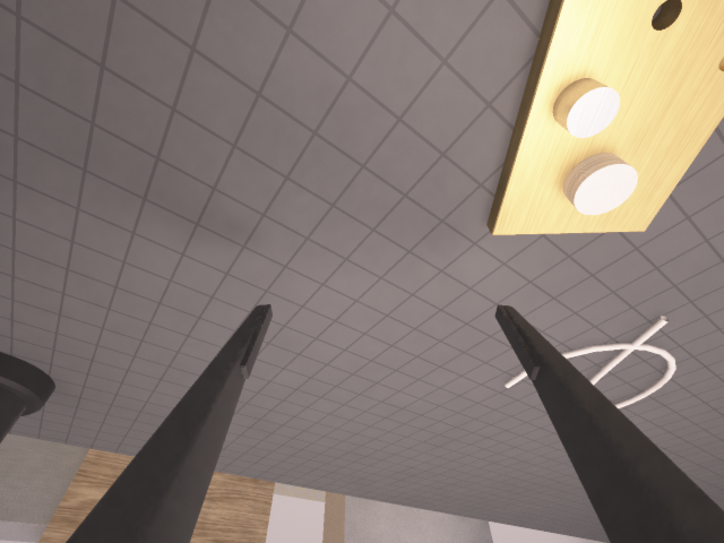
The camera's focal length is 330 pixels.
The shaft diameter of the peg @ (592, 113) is 18 millimeters.
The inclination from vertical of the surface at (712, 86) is 90°.
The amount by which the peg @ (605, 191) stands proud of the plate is 11 millimeters.
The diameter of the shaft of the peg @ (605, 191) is 25 millimeters.
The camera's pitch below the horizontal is 47°.
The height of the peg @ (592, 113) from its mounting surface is 13 millimeters.
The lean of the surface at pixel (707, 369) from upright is 90°.
